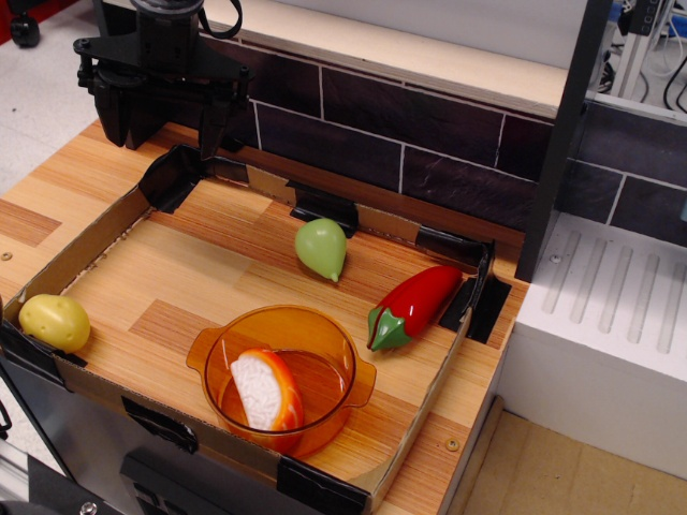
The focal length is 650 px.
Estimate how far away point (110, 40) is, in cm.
38.3
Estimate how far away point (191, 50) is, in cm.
37.6
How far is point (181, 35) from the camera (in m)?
0.36
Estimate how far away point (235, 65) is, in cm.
39.2
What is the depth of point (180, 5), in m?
0.34
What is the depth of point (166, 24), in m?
0.35
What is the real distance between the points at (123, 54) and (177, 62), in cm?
3.4
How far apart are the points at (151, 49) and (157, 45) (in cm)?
0.5
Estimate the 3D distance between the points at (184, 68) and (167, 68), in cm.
0.9
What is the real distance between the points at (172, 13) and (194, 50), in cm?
5.5
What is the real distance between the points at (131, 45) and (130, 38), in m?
0.007
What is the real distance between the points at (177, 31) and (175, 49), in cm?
1.2
